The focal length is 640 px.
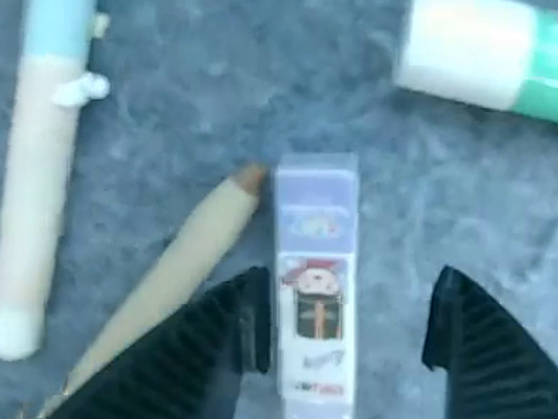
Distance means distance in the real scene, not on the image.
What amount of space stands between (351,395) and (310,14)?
0.260ft

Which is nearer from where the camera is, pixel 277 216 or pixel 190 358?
pixel 190 358

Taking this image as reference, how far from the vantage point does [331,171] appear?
0.121m

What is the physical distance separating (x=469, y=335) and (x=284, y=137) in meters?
0.055

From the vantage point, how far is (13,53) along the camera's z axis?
0.136 meters

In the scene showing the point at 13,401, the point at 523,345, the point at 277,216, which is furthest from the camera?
the point at 13,401

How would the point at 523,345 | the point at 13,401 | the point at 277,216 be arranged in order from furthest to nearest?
1. the point at 13,401
2. the point at 277,216
3. the point at 523,345

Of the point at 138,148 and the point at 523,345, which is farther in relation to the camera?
the point at 138,148

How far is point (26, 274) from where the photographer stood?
14.2 cm

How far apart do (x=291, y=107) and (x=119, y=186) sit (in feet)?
0.138

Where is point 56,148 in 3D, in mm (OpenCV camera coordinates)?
(-46, -13, 135)

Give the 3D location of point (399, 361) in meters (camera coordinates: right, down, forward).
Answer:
(0.028, 0.035, 0.148)

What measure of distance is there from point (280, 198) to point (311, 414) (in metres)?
0.049

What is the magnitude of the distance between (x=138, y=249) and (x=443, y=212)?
6.8 centimetres

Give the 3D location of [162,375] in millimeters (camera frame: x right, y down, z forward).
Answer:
(-17, 25, 100)

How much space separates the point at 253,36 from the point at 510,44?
5.1 cm

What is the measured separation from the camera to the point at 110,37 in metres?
0.133

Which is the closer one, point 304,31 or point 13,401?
point 304,31

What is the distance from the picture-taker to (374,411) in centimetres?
15.3

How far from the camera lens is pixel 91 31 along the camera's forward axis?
13.1 cm

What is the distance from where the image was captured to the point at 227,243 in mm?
138

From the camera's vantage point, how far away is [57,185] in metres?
0.138

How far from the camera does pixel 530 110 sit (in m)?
0.115
